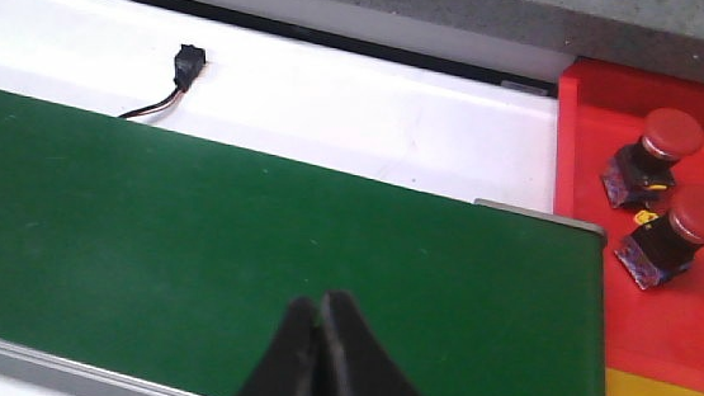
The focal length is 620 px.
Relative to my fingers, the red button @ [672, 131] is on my right.
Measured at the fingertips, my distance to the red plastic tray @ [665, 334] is 354 mm.
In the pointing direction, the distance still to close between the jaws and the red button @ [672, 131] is 278 mm.
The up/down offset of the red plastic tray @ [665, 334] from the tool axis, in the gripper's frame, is 160 mm down.
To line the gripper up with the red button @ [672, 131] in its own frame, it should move 223 mm right and 42 mm down.
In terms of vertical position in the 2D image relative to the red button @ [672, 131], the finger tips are further down.
